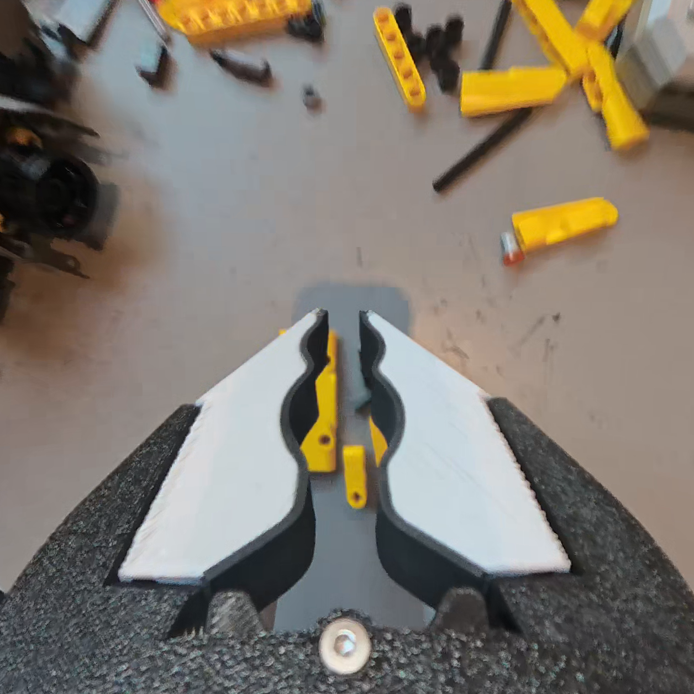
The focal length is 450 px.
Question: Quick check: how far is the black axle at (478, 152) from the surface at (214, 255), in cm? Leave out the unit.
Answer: 11.6

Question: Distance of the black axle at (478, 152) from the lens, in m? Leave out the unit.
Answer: 0.179

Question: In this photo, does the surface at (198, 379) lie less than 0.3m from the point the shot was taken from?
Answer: yes

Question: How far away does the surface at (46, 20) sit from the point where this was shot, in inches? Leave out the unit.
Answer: 7.6

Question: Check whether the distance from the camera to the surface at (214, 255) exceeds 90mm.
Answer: yes

